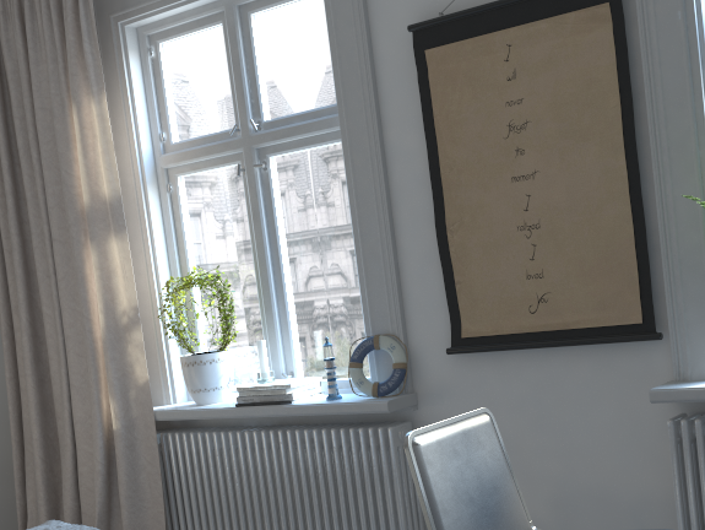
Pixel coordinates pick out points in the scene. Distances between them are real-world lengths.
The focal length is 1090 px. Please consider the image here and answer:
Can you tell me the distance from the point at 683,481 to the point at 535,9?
1551 mm

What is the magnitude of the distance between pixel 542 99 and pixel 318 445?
1500mm

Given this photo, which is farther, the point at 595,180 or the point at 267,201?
the point at 267,201

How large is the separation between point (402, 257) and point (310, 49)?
929 millimetres

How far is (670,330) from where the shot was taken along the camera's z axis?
3307 millimetres

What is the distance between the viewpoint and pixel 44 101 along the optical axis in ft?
15.3

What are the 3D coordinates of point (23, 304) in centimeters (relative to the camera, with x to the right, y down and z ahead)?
(-141, 18, 477)

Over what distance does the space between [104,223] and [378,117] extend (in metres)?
1.30

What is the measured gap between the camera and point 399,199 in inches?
154

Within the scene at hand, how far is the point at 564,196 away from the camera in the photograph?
348cm

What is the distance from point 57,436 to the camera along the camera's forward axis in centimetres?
481

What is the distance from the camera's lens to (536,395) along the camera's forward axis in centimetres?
363

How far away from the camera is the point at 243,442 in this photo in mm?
4274

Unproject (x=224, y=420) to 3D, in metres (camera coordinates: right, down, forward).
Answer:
(-0.53, 0.64, 4.51)

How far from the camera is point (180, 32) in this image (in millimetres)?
4645

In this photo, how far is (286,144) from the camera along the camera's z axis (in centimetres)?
435

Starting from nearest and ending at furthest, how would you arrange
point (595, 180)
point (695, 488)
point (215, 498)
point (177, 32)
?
point (695, 488)
point (595, 180)
point (215, 498)
point (177, 32)

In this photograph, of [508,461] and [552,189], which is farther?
[552,189]

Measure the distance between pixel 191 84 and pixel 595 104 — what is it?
6.27 feet

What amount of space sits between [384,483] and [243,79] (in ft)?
5.58

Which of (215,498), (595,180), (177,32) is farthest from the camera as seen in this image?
(177,32)

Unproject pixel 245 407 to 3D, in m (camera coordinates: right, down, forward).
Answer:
(-0.41, 0.55, 4.19)

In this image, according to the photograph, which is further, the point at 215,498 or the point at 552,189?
the point at 215,498
